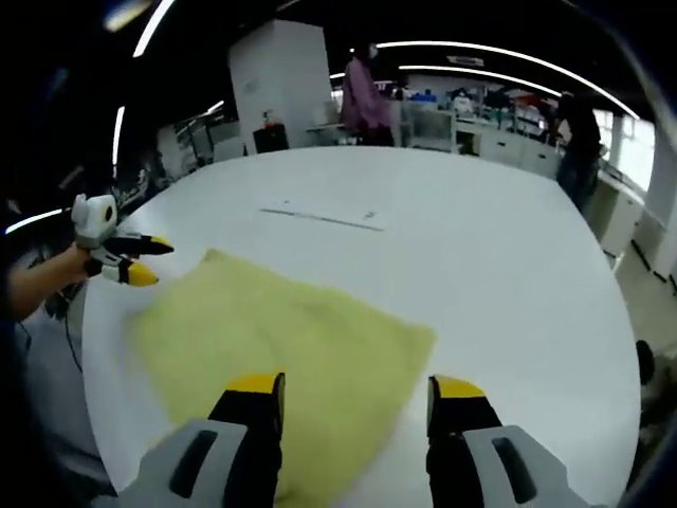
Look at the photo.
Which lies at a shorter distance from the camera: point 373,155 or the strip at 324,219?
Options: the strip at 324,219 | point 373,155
the strip at 324,219
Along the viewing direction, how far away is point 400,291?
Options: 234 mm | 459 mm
234 mm
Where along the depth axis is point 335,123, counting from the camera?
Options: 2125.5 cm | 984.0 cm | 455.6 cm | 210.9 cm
210.9 cm
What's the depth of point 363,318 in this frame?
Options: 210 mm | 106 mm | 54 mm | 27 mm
210 mm
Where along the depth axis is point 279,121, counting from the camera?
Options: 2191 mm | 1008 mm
2191 mm
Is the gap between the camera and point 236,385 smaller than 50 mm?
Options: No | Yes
No
